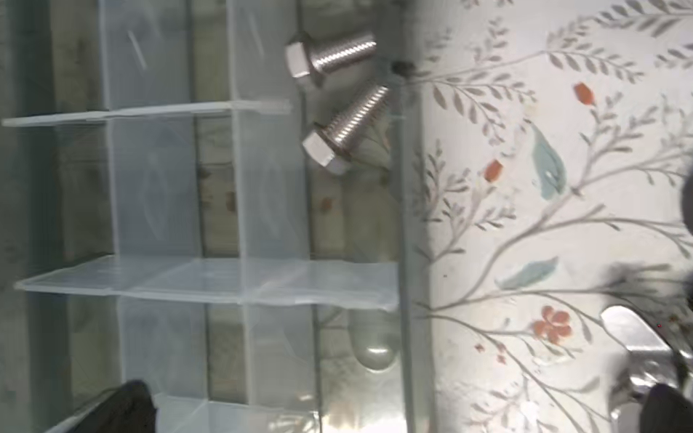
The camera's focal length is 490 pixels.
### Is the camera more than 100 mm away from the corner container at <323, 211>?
yes

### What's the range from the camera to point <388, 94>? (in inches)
I'd say 7.2 in.

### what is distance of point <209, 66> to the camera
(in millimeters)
Its depth is about 264 mm.

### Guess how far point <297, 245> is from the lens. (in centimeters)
Somewhere near 24.4 cm.

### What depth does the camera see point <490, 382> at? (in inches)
9.3 in from the camera.

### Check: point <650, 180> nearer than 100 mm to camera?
no

